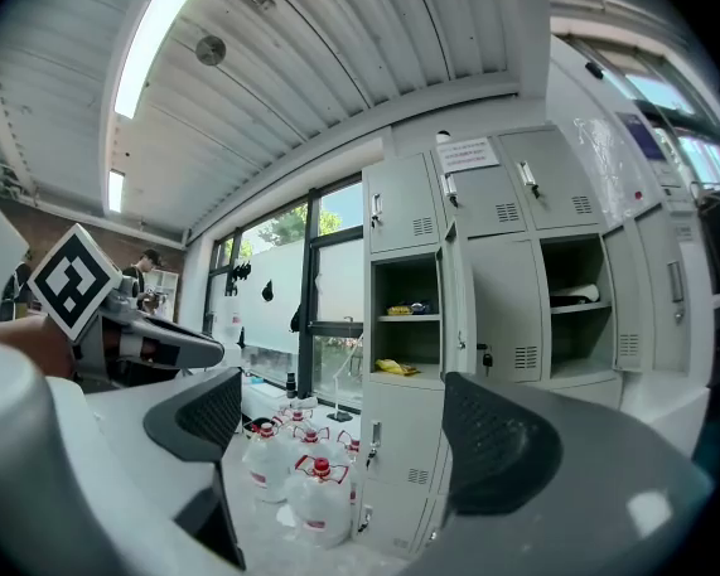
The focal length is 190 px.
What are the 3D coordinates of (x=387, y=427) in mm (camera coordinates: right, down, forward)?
(106, 491, 588)

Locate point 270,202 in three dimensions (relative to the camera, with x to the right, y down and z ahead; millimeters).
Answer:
(-1109, -1082, 2105)

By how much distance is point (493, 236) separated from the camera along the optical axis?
1.754 feet

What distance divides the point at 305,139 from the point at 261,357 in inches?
98.82

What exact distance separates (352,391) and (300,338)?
657 mm

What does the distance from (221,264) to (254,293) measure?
1361 millimetres

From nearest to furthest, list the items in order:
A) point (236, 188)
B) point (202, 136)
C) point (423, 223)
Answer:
point (423, 223)
point (202, 136)
point (236, 188)

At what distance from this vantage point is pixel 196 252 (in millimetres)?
2880

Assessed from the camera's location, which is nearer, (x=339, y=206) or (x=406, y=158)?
(x=406, y=158)

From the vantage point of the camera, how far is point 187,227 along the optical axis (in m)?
2.939

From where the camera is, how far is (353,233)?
1.617m

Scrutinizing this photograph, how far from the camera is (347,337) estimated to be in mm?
1503

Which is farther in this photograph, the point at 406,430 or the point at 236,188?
the point at 236,188

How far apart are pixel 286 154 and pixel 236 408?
233.5cm

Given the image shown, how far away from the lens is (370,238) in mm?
742

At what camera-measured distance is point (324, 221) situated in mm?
1874

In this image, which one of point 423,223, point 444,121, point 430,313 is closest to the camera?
point 423,223

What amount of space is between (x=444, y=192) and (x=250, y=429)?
1.979m

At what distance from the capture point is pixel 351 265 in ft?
5.391

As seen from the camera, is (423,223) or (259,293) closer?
(423,223)

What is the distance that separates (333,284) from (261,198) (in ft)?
4.764

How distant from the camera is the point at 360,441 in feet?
2.036

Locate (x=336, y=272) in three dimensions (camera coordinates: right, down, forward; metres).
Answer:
(-0.215, -0.137, 1.701)
